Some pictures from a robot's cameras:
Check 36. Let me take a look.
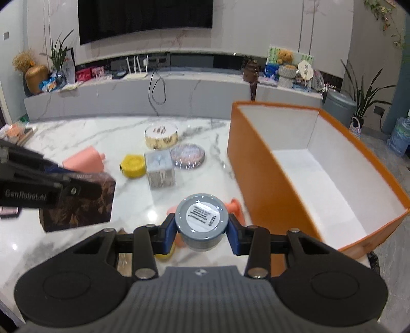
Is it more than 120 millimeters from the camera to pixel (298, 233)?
No
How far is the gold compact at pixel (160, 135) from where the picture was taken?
Approximately 407 millimeters
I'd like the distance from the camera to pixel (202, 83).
Approximately 1276 millimeters
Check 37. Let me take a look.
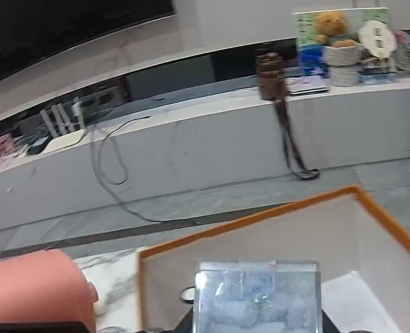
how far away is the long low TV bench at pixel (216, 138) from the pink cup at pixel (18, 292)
Approximately 1252 millimeters
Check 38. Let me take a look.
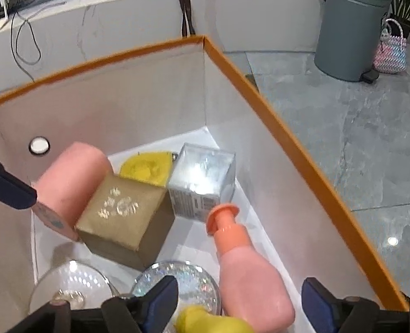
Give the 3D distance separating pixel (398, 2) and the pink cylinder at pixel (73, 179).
Approximately 1559 millimeters
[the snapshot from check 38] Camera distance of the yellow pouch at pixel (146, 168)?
Approximately 290 millimeters
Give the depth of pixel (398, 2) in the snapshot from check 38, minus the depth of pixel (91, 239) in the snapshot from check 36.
1054 millimeters
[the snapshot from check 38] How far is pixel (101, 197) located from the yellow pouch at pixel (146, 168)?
Approximately 60 millimeters
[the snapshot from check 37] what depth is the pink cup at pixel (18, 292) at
Approximately 134 millimeters
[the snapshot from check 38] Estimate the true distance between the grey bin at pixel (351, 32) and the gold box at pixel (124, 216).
Approximately 1118 millimeters
